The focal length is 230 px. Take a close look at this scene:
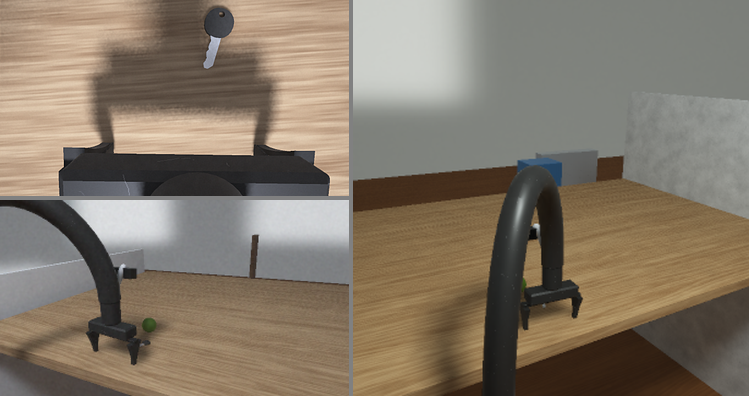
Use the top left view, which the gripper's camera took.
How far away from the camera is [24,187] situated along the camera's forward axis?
6.90 inches

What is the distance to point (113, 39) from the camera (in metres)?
0.160

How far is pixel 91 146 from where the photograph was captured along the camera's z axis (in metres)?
0.171

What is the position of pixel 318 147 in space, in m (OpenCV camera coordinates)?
(0.108, 0.037, 0.171)

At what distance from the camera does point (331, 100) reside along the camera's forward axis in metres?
0.166

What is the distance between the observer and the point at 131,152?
6.75 inches

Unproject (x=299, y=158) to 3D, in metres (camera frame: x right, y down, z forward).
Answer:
(0.057, 0.028, 0.104)

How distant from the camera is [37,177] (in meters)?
0.174

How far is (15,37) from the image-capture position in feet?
0.523

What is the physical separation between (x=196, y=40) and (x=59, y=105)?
109 millimetres

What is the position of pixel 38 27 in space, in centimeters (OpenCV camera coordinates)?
(-9.5, -4.9, 15.9)

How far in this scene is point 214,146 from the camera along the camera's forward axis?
0.561ft

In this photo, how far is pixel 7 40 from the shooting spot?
6.29 inches
